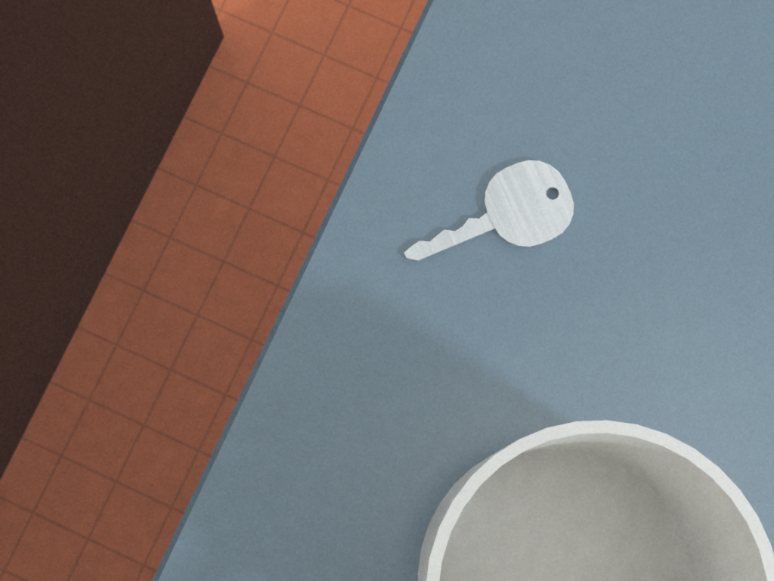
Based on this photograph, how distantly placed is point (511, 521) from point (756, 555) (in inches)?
3.38

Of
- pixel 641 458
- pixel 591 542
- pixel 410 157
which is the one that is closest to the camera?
pixel 641 458

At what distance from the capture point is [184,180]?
1.126m

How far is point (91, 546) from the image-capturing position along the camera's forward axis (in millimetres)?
1066

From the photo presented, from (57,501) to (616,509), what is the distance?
2.660 feet

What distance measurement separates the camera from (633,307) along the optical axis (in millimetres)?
372

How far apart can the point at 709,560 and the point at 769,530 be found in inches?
1.48

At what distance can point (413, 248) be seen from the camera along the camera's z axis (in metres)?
0.373

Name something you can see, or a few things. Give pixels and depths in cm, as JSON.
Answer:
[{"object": "key", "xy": [512, 211], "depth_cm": 37.4}]

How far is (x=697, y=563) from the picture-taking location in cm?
34.6

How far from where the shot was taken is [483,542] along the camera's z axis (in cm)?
35.5

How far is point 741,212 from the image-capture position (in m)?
0.377

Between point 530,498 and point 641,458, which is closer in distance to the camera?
point 641,458

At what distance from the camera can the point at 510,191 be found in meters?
0.376

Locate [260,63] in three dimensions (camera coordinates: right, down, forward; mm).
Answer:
(-120, -214, 1147)

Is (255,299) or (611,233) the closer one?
(611,233)

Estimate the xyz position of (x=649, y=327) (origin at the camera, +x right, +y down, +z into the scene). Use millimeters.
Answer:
(80, 11, 371)

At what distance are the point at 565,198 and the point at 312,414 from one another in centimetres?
10.2
